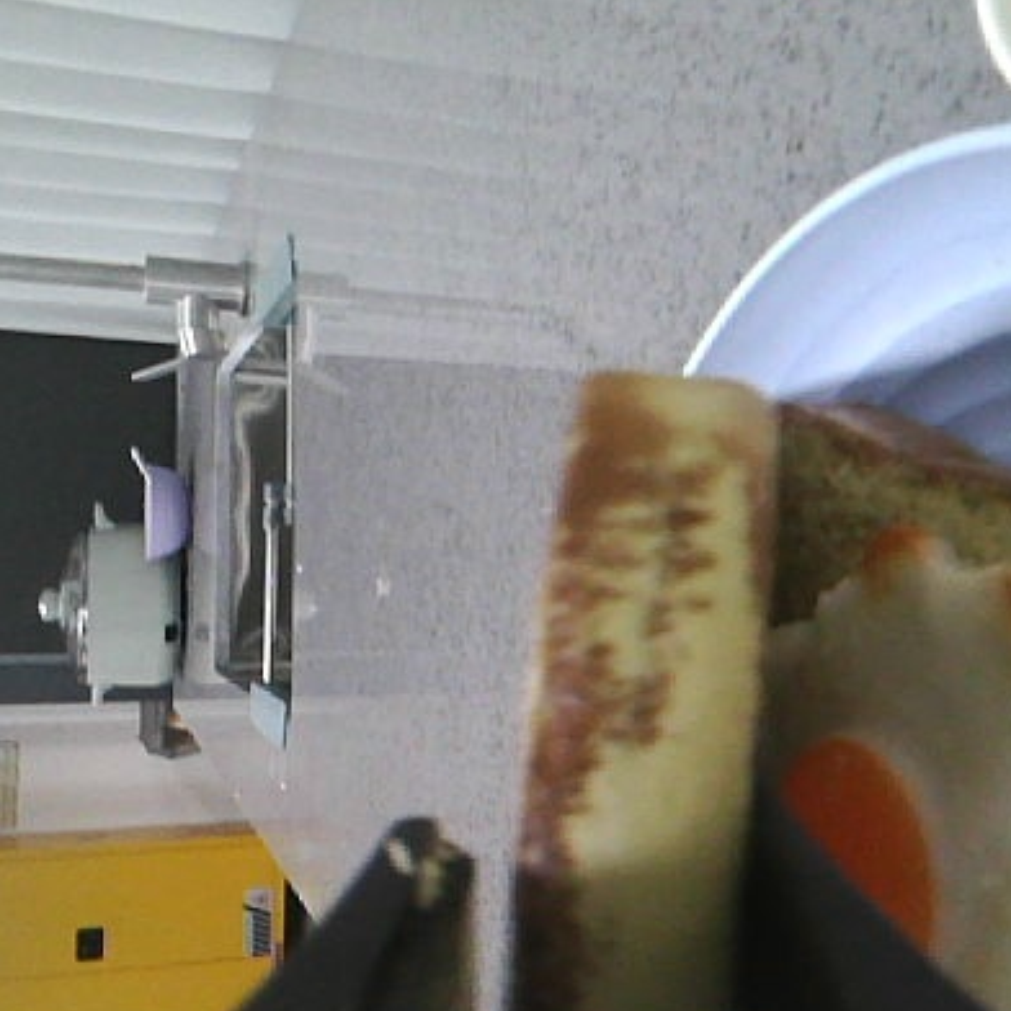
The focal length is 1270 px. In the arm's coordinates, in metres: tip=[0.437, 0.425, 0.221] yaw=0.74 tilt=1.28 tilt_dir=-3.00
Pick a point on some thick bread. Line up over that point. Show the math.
Thick bread: at (656, 579)
Where the gripper would land: (993, 895)
Gap right in the image ≈ 0.020 m (measured parallel to the ground, though from here the point appears left of the landing spot)
Gap up in the image ≈ 0.026 m
Image right, in the arm's axes = (cos(yaw), sin(yaw)) = (cos(0.74), sin(0.74)) = (0.738, 0.674)
Image up, in the arm's axes = (-sin(yaw), cos(yaw)) = (-0.674, 0.738)
Move = gap right × image right + gap up × image up = 0.020 × (0.738, 0.674) + 0.026 × (-0.674, 0.738) = (-0.003, 0.033) m
Target = tip + move = (0.437, 0.425) + (-0.003, 0.033) = (0.434, 0.458) m
Distance to move = √((-0.003)² + 0.033²) = 0.033 m
Lined up before the move (within 0.02 m)? 0.033 ≥ 0.02, so no
